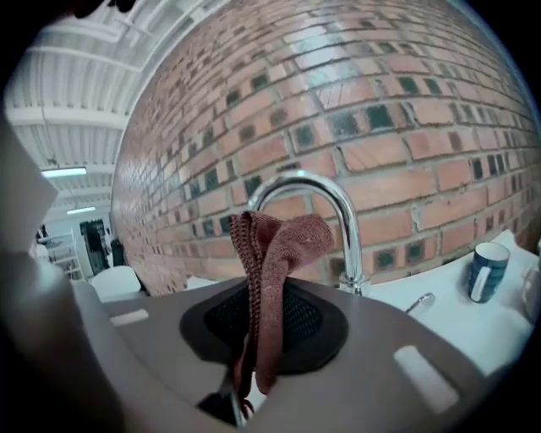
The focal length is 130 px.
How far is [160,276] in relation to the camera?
2.112 ft

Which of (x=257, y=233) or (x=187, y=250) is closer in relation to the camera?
(x=257, y=233)

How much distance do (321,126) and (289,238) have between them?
0.22 metres

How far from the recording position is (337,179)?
0.20m

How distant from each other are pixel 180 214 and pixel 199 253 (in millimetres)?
156

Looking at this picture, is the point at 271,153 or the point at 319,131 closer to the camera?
the point at 319,131

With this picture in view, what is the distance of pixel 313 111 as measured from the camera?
0.644ft

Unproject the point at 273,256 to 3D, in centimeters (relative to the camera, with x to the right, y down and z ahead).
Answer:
(0.2, 3.0, 8.8)

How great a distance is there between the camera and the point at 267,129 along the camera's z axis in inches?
9.33

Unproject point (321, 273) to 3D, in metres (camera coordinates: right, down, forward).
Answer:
(0.104, 0.120, 0.238)

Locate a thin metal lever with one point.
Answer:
(418, 301)

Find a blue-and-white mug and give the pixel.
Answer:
[486, 271]

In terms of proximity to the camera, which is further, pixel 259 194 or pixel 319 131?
pixel 319 131

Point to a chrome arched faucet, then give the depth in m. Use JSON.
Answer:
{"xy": [349, 223], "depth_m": 0.138}

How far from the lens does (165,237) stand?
491 mm

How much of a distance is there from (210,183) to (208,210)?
7.3 centimetres

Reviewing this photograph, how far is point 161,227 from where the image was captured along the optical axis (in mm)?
498

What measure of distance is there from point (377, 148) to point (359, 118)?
6.2 centimetres

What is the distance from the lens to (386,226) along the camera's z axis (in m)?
0.18

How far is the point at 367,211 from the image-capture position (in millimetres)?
191

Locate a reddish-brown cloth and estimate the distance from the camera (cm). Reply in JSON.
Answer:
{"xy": [268, 279], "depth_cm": 8.4}
